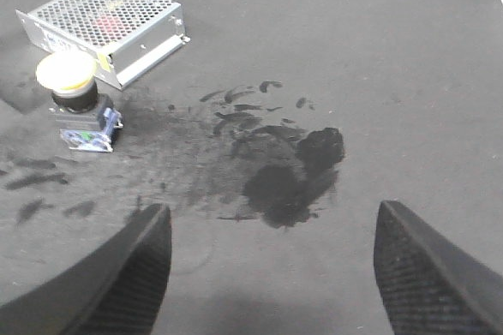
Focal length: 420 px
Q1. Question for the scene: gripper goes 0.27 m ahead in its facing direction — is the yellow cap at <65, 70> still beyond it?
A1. No

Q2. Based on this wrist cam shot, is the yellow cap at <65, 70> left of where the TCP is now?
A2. Yes

